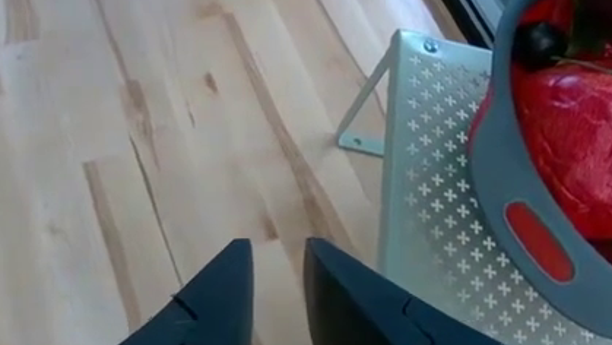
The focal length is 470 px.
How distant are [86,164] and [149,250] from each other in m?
0.088

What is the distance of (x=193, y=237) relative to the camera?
36.9 centimetres

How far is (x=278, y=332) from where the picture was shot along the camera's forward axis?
360 mm

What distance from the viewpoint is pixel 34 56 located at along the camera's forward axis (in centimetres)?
38.8

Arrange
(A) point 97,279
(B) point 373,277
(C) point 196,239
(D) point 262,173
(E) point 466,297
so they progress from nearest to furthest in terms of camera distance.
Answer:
(B) point 373,277, (E) point 466,297, (A) point 97,279, (C) point 196,239, (D) point 262,173

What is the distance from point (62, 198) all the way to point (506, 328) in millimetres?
314

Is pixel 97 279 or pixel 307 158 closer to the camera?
pixel 97 279

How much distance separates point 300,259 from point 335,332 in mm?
307

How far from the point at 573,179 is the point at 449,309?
9.4 cm

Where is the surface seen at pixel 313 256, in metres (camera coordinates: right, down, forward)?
(0.001, 0.017, 0.097)

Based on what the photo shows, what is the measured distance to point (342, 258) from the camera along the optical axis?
0.095 m

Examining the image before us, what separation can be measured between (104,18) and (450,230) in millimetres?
349

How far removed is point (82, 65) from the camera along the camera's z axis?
398mm

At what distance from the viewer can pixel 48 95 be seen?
379 millimetres

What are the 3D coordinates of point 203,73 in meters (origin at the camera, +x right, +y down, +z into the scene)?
(-0.094, -0.090, 0.427)

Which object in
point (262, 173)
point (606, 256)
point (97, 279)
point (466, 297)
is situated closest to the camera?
point (606, 256)

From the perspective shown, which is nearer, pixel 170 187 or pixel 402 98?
pixel 402 98

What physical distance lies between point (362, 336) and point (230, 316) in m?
0.020

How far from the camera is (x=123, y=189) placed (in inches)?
14.48

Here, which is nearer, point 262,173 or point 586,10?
point 586,10

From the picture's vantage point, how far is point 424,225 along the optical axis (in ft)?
0.895

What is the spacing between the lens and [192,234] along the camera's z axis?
0.369 m

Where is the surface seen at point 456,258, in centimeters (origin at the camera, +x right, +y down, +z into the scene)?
(8.1, 4.7, 27.0)
